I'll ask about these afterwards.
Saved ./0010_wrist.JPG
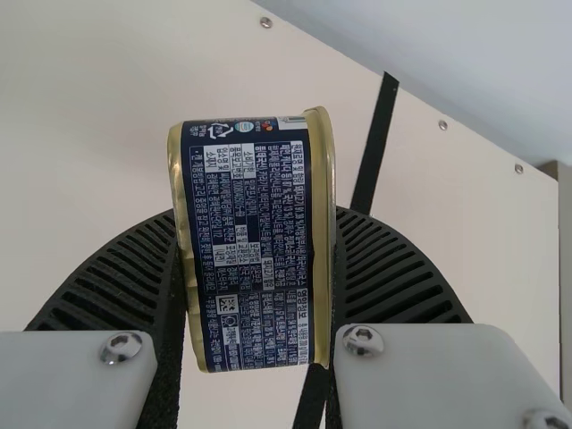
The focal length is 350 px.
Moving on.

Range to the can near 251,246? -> 0.100 m.
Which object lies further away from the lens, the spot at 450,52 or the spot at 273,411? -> The spot at 450,52.
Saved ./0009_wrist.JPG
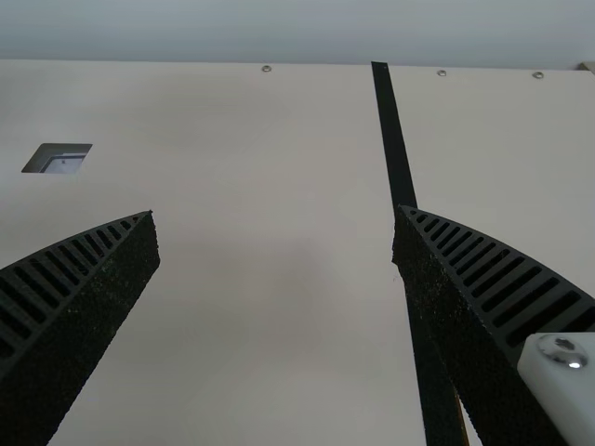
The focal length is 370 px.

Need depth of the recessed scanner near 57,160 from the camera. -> 0.418 m.
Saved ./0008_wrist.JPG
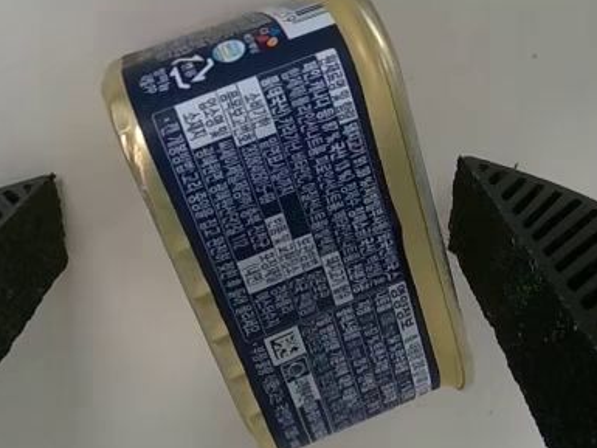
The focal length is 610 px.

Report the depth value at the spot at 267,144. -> 0.110 m.
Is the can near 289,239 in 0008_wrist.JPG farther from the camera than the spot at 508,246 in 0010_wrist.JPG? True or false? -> False.
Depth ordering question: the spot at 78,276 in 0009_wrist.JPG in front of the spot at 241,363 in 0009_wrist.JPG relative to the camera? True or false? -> True.
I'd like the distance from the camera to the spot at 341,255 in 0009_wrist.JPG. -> 0.336 m.
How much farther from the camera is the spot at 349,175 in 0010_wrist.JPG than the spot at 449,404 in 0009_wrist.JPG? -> 0.133 m.
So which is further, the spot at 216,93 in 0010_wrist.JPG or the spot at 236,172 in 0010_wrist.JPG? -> The spot at 216,93 in 0010_wrist.JPG.
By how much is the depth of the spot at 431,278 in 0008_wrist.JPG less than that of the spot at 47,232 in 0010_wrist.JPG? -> 0.142 m.
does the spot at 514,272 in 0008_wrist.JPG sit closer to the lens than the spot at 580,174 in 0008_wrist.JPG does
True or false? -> True.
